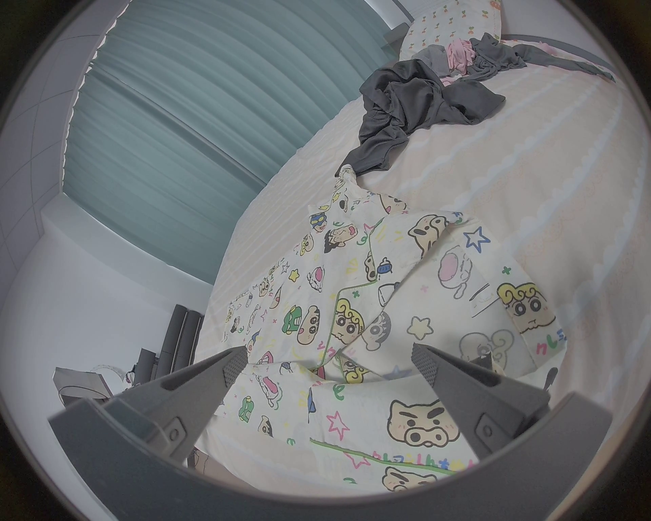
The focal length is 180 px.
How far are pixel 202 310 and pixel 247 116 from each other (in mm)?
2201

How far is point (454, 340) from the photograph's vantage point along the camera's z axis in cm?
11.5

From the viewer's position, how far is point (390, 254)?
6.88 inches

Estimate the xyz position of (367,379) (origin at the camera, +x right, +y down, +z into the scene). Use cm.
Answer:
(3.9, 11.1, 14.2)

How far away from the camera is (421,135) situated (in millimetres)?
255

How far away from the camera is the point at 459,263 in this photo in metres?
0.139

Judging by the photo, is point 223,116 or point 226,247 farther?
point 226,247

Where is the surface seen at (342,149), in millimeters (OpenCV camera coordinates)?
(52, -327, 465)

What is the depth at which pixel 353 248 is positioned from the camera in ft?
0.811

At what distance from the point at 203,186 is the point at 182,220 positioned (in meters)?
0.507

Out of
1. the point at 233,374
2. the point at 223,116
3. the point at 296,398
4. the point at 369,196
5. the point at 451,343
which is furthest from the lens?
the point at 223,116

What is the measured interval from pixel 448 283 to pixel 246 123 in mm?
1567

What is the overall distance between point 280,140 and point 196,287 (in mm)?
2093

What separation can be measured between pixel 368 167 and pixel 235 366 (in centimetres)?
33.7

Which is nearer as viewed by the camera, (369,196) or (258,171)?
(369,196)

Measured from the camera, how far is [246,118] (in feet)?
3.361

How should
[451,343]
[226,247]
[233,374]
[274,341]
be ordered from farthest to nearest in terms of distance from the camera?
[226,247]
[274,341]
[451,343]
[233,374]

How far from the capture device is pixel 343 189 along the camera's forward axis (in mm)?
309

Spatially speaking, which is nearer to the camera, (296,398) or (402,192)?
(296,398)

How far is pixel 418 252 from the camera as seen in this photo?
0.153 m

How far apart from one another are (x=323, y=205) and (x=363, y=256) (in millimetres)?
184

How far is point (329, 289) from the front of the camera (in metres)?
0.224

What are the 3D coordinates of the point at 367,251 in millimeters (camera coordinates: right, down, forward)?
(55, -12, 225)
